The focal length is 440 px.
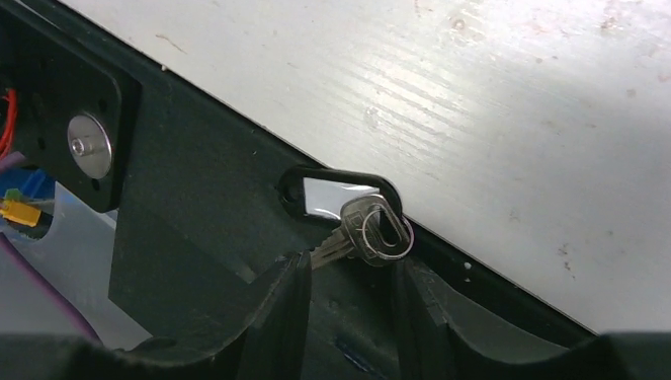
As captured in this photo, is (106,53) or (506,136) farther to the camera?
(106,53)

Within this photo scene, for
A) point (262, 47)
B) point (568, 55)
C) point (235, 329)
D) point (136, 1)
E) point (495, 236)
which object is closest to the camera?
point (235, 329)

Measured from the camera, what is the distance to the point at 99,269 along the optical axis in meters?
0.24

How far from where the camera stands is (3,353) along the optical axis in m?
0.03

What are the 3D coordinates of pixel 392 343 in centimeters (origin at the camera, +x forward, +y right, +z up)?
(15.7, 2.1, -5.6)

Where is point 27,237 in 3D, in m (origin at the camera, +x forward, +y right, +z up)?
(0.267, -0.182, -0.028)

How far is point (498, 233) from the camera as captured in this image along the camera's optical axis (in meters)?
0.13

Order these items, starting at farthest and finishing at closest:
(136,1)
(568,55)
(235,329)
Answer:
(136,1) > (568,55) > (235,329)

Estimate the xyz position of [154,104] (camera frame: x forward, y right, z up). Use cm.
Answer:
(18.8, -7.5, 3.5)

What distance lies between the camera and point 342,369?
0.17 metres

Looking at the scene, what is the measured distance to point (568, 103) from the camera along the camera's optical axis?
0.11 metres

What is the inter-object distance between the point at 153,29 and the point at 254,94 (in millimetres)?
54

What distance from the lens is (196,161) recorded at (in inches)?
7.22

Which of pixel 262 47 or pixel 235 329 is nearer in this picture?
pixel 235 329

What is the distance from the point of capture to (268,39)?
153 mm

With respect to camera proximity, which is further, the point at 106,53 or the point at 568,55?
the point at 106,53

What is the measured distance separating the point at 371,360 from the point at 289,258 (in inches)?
2.39

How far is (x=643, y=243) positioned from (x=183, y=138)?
0.541 feet

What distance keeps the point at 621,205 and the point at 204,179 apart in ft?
0.48

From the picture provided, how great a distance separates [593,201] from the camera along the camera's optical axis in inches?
4.50

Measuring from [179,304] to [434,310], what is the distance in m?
0.16

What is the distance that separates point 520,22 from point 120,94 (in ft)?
0.51

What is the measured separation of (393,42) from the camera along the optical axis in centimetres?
13.1
